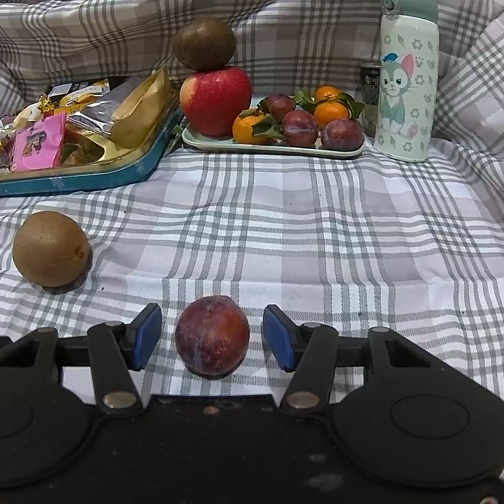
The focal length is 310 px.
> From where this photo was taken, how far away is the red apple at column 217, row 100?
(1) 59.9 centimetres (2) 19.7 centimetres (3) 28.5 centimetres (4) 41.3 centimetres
(3)
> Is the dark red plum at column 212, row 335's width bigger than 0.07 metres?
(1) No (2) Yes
(1)
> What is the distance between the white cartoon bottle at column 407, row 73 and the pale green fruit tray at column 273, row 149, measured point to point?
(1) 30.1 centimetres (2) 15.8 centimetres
(2)
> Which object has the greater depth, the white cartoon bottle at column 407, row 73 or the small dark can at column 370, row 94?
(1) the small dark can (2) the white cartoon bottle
(1)
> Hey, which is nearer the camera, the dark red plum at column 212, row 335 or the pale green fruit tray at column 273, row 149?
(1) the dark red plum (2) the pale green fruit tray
(1)
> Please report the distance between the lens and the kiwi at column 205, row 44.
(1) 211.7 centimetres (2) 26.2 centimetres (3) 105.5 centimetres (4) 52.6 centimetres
(2)
